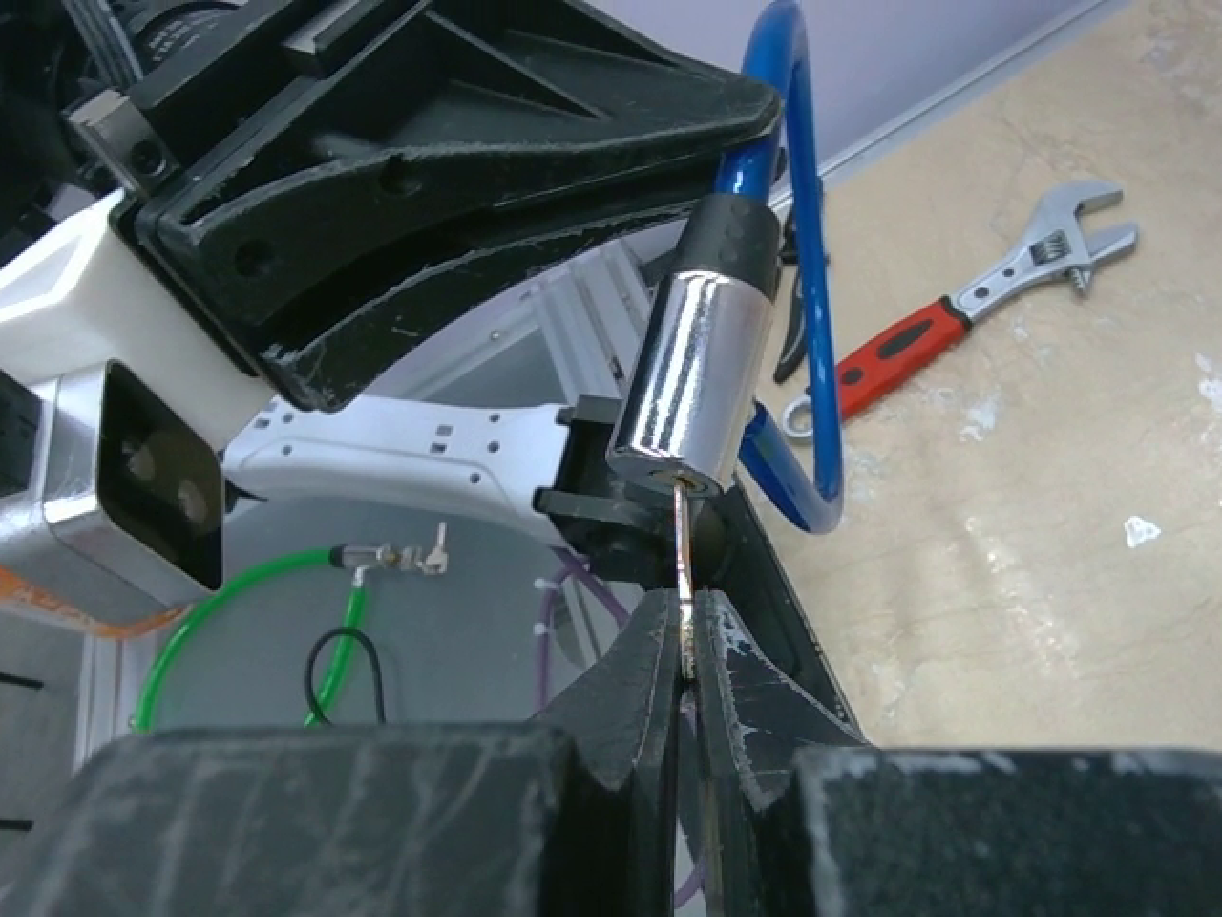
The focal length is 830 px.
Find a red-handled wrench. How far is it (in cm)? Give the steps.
Position in the image: (1058, 253)
Edges: (860, 411), (1121, 197)
Apparent size = sqrt((1121 - 860)**2 + (411 - 197)**2) = 338 px
Actual size ~ 21.2 cm
Distance = focal length * actual size / apparent size = 830 * 21.2 / 338 = 52.1 cm
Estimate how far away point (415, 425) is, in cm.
43.7
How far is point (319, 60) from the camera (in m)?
0.166
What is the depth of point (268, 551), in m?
0.687
